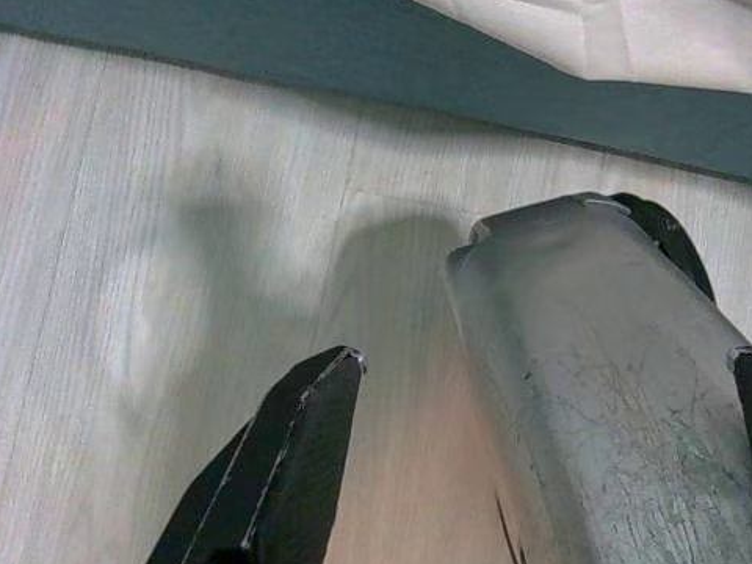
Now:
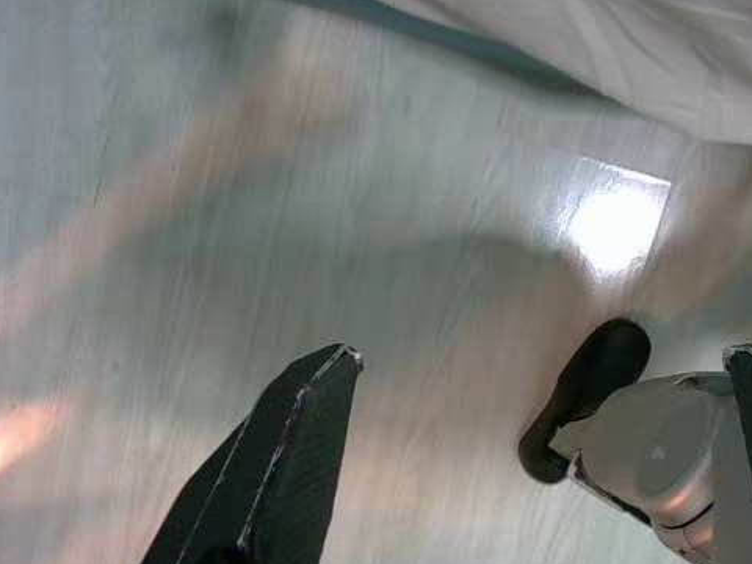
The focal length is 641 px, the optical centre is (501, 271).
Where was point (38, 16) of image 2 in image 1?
out of view
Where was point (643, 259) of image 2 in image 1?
hidden
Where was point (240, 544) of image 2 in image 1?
on the gripper
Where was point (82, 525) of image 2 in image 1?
out of view
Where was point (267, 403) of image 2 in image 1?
on the gripper
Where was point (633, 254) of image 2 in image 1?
hidden
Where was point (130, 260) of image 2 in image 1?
out of view
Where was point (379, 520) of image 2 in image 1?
out of view
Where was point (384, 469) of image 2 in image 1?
out of view
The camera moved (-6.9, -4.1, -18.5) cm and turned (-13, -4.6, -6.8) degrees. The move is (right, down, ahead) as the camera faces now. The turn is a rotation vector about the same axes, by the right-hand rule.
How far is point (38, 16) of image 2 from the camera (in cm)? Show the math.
Match in image 1: out of view, so can't triangulate
Depth by eye ~ 62.3 cm
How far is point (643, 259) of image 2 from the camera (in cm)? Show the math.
Match in image 1: hidden, so can't triangulate
Depth by eye ~ 65.8 cm
